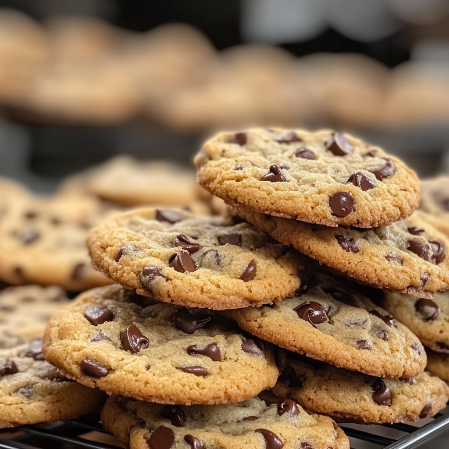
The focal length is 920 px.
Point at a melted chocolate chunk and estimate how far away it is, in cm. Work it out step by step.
Location: (189, 321)
Edges: (173, 319), (207, 323)
Size in the image = √((207 - 173)² + (323 - 319)²) = 34 px
Actual size ≈ 1.1 cm
Depth = focal length × actual size / size in the image = 920 × 1.1 / 34 = 29.8 cm
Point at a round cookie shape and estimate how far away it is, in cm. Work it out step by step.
Location: (157, 350)
Edges: (48, 328), (277, 373)
Size in the image = √((277 - 48)² + (373 - 328)²) = 233 px
Actual size ≈ 7.4 cm
Depth = focal length × actual size / size in the image = 920 × 7.4 / 233 = 29.2 cm
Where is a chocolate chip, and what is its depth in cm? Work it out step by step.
Location: (206, 351)
Edges: (187, 349), (221, 354)
Size in the image = √((221 - 187)² + (354 - 349)²) = 34 px
Actual size ≈ 1.1 cm
Depth = focal length × actual size / size in the image = 920 × 1.1 / 34 = 29.8 cm
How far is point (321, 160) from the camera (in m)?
0.318
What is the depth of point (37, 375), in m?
0.317
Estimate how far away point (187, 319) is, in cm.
30.3
